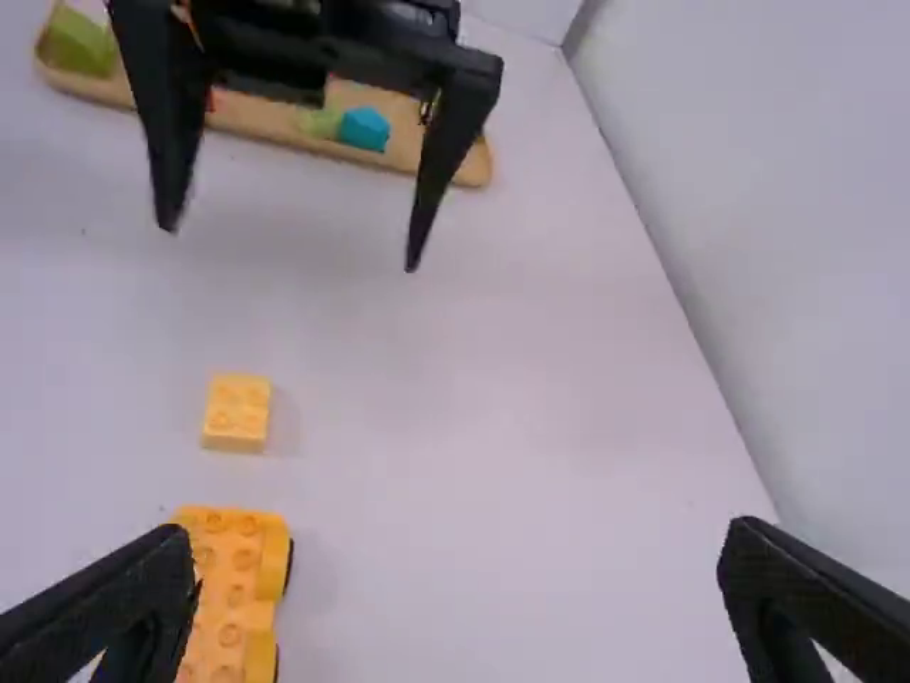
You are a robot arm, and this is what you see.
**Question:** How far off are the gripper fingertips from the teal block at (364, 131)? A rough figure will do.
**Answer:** 44 cm

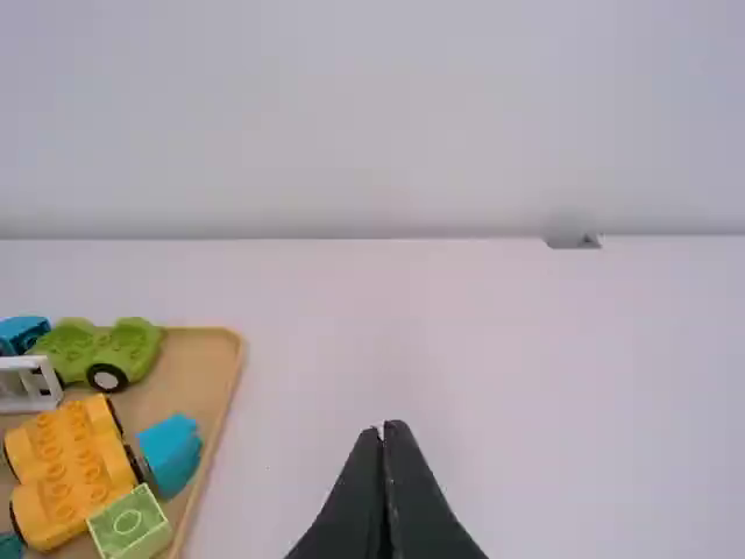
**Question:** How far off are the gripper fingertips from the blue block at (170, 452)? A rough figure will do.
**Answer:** 22 cm

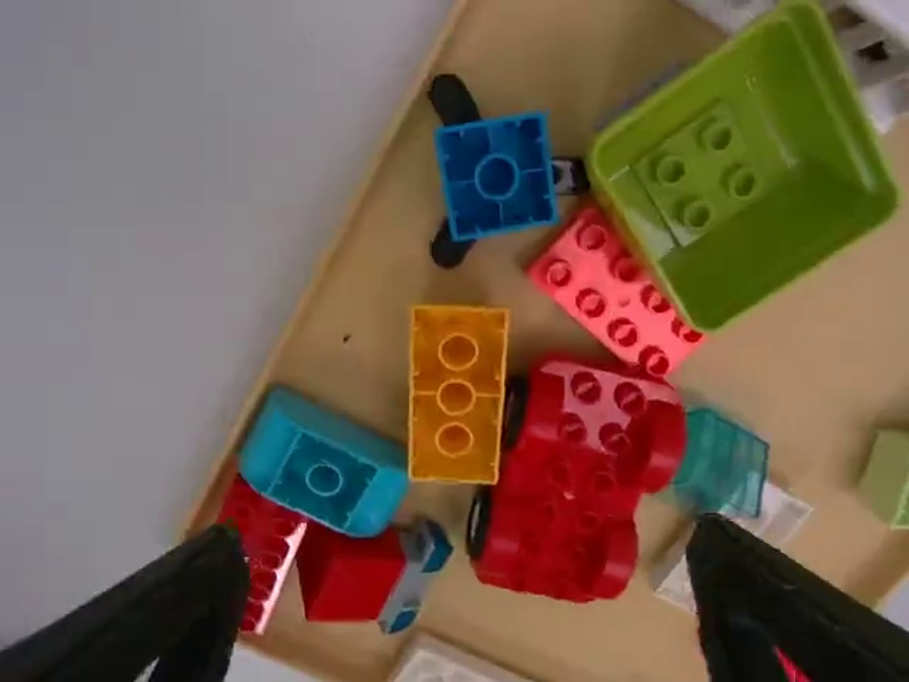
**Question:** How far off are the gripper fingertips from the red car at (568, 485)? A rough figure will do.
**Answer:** 12 cm

